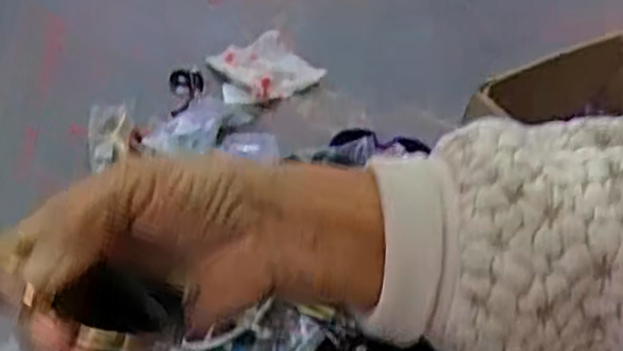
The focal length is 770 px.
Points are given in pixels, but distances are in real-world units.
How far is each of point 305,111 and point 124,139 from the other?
295 millimetres

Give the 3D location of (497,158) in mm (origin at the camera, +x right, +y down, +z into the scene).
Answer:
(72, -6, 299)

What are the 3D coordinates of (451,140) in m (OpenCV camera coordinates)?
(0.058, -0.014, 0.320)

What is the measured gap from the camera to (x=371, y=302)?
1.025 ft

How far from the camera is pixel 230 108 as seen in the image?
110.3cm

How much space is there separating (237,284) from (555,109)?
0.836 meters

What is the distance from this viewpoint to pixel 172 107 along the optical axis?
108.8 cm

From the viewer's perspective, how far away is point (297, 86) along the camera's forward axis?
1.180 metres

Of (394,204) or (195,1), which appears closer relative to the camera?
(394,204)

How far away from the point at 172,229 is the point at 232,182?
0.094 ft

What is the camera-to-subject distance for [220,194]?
0.931 ft

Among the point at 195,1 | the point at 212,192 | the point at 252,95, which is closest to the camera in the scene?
the point at 212,192

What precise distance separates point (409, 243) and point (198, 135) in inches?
29.01

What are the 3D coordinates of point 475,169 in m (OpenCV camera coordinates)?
(0.065, -0.002, 0.305)

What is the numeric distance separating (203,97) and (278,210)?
0.828 metres

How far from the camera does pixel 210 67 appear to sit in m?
1.154

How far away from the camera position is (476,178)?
11.92 inches

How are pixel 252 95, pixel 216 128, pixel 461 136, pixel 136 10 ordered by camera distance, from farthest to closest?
pixel 136 10 → pixel 252 95 → pixel 216 128 → pixel 461 136

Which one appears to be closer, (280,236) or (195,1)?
(280,236)

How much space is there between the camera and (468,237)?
0.962 ft

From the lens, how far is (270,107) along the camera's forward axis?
3.707 feet

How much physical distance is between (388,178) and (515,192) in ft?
0.164
